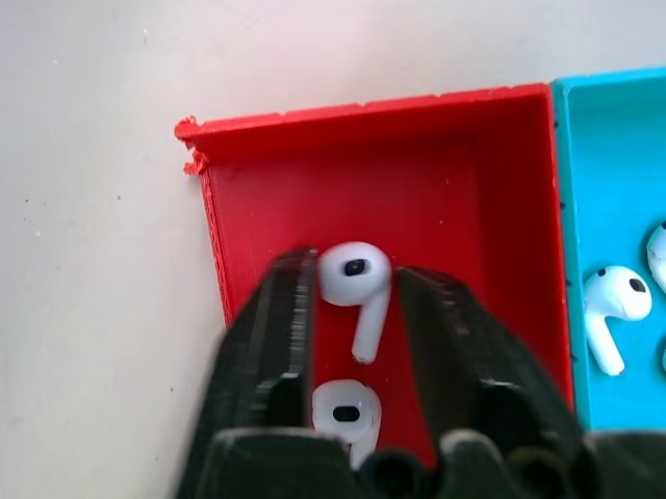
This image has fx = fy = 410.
Does the camera see point [190, 221] from a shorter distance than point [569, 364]? Reply YES or NO. Answer: NO
Quick one: depth of point [120, 89] (mm)? Answer: about 110 millimetres
Which one is closer to the lens, point [75, 397] or point [524, 128], in this image? Answer: point [524, 128]
What is the depth value of point [379, 234] (mm)? Answer: about 112 millimetres
Estimate the camera's range to point [493, 22]. Measure in mm. Answer: about 111 millimetres
What is the true 3D distance from point [493, 22] to point [569, 364] (mm)? Answer: about 91 millimetres
